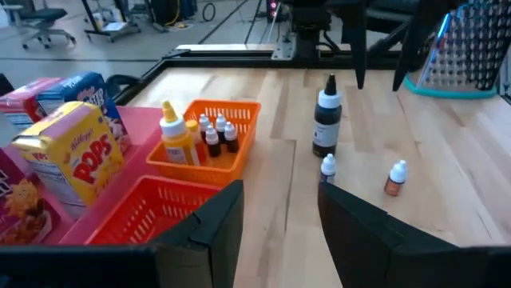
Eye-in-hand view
### To push the yellow bottle seen at (176, 136) out of the shot without it ever being centred, should the camera turn left or right?
Right.

### Would shifting the tall dark bottle seen at (329, 108) to the left, in the camera's view, reduce its clearance from the yellow bottle seen at (176, 136)?
Yes.

### If the arm jogs its gripper a bit to the right in the camera image, does that move it away from or toward the small white-capped bottle seen at (327, 176)?
Toward.

